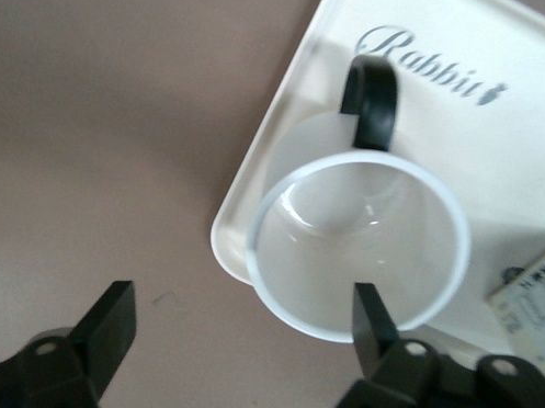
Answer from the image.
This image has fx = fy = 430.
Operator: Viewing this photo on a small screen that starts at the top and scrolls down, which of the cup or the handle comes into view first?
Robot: The handle.
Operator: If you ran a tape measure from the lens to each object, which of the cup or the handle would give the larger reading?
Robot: The cup.
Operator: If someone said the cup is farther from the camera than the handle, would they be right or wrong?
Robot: Right.
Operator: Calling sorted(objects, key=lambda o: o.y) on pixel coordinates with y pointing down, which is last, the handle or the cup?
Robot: The cup.
